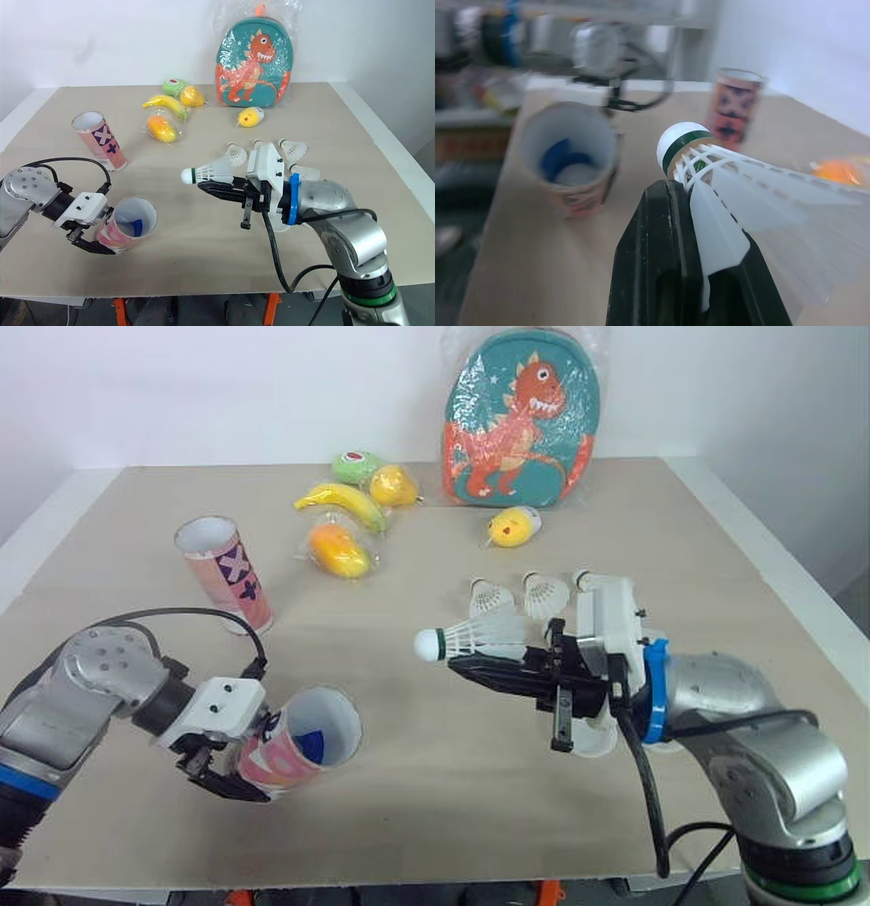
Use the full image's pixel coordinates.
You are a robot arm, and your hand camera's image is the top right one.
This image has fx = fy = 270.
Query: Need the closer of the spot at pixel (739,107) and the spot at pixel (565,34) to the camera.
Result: In the comparison between the spot at pixel (739,107) and the spot at pixel (565,34), the closer to the camera is the spot at pixel (565,34).
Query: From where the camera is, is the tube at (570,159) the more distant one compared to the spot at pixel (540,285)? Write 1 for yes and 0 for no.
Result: 1
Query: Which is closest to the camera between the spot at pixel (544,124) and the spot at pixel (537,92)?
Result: Between the spot at pixel (537,92) and the spot at pixel (544,124), the nearer to the camera turns out to be the spot at pixel (544,124).
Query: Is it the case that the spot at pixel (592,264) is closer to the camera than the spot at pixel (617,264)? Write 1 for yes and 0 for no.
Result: 0
